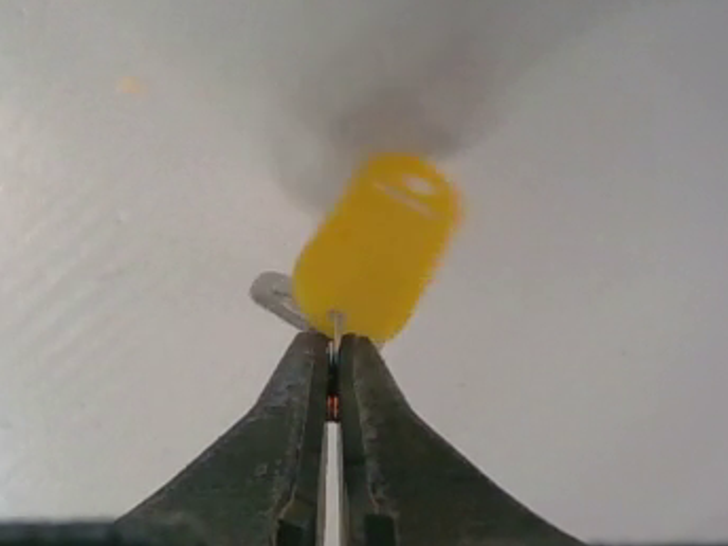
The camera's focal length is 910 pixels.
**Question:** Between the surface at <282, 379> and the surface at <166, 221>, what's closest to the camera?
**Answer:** The surface at <282, 379> is the nearer one.

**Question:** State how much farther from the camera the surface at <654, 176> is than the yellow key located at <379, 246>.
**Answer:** The surface at <654, 176> is 3.8 centimetres farther back.

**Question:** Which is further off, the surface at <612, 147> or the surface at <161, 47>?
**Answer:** The surface at <612, 147> lies farther out.

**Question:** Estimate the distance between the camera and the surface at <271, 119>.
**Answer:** It's about 17.1 centimetres away.

